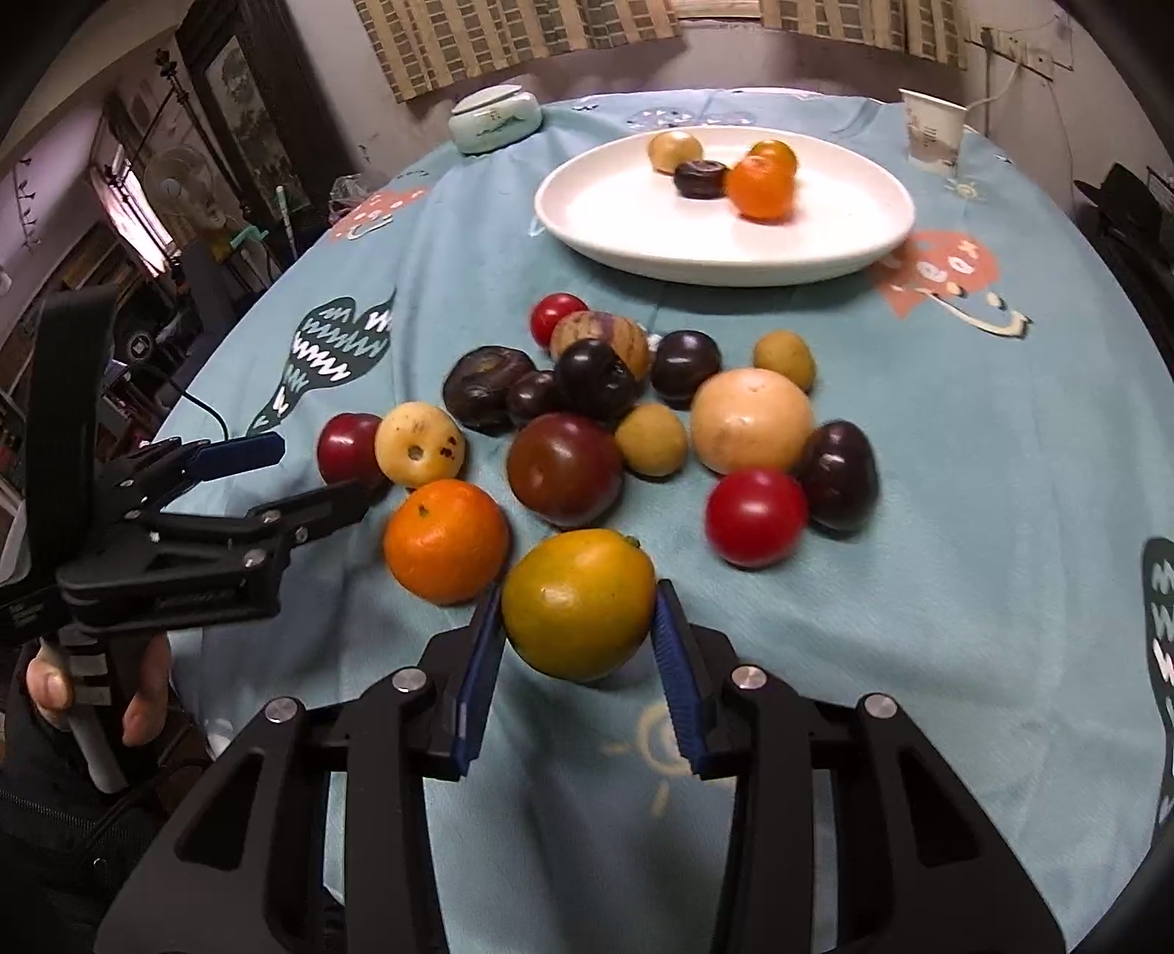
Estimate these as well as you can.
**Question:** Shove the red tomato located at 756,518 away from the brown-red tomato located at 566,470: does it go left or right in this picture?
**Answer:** right

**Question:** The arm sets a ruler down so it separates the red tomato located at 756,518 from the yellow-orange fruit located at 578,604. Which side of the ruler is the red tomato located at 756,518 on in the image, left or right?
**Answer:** right

